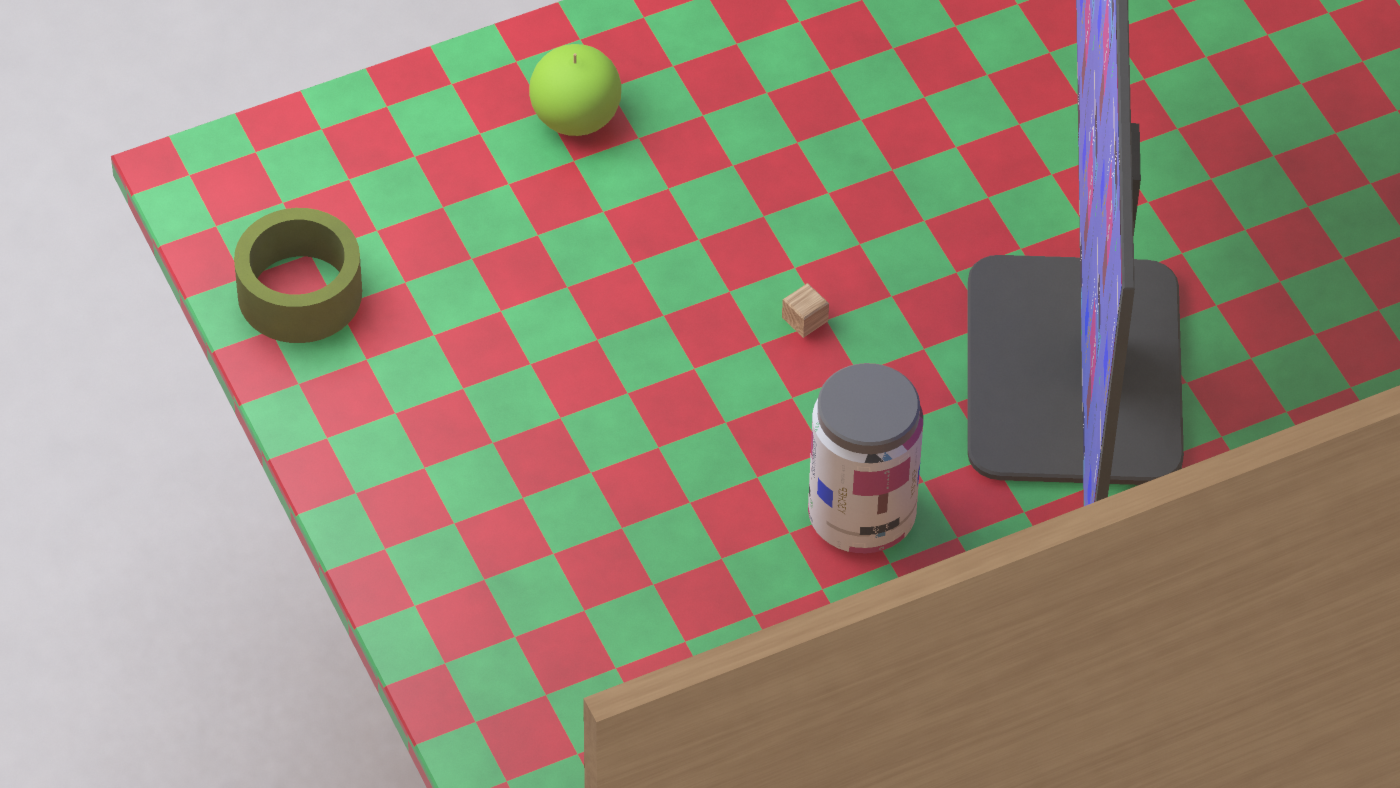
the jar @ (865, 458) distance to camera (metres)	3.95
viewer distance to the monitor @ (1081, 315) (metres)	4.02
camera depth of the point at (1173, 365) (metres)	4.15
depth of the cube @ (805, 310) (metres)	4.16
